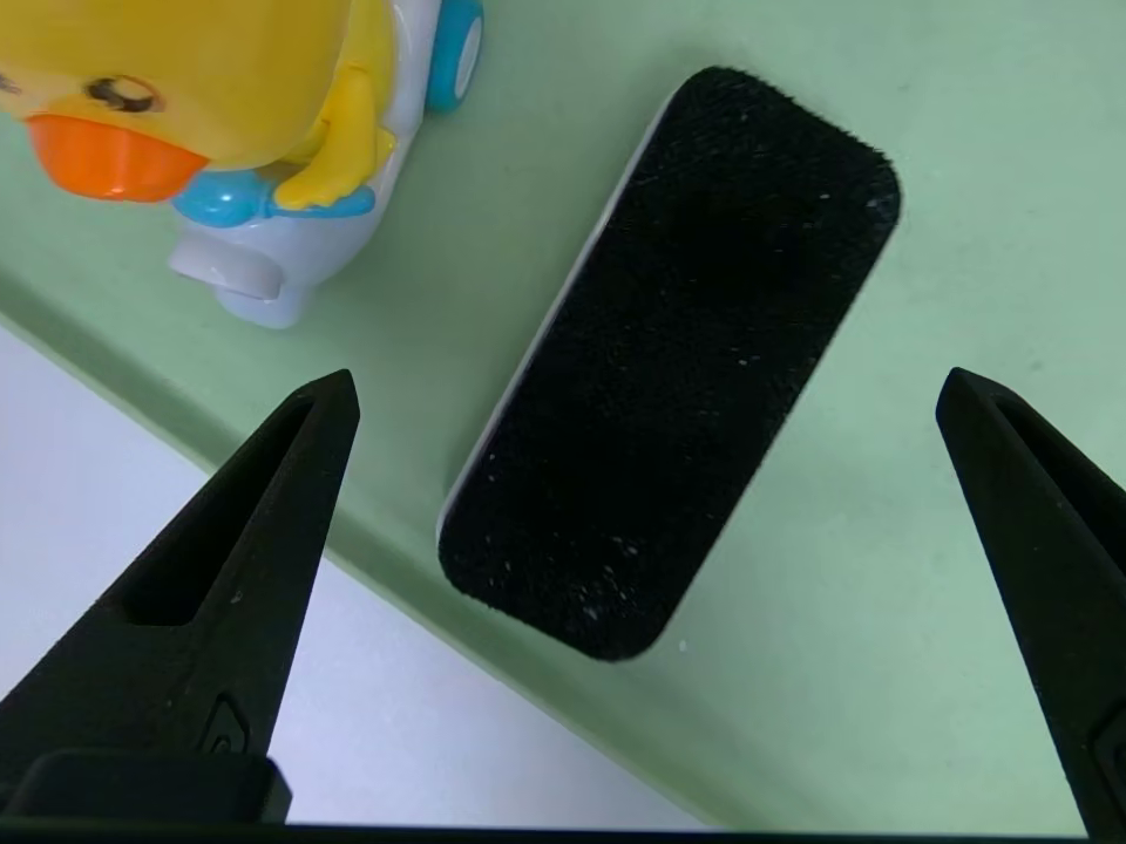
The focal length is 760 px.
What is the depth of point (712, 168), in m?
0.154
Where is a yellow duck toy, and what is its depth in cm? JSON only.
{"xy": [175, 70], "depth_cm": 8.3}
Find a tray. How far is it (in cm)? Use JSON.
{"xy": [1055, 235], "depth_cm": 18.8}
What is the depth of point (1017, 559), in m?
0.095
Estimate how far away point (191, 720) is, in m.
0.067
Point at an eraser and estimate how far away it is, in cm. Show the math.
Position in the image: (714, 293)
Endpoints: (524, 622), (810, 112)
Apparent size = √((810 − 524)² + (622 − 112)²) = 585 px
Real size ≈ 12.1 cm
Distance = focal length × real size ÷ apparent size = 760 × 12.1 ÷ 585 = 15.7 cm
